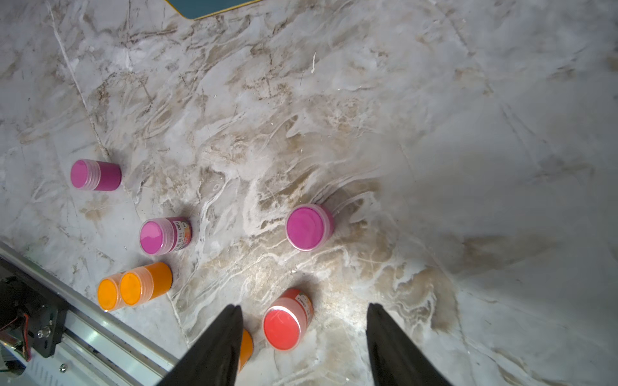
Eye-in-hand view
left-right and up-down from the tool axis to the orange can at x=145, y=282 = Left: 15.7 centimeters, then down: 8.0 centimeters.
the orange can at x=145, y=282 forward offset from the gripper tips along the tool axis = 8.8 centimeters.
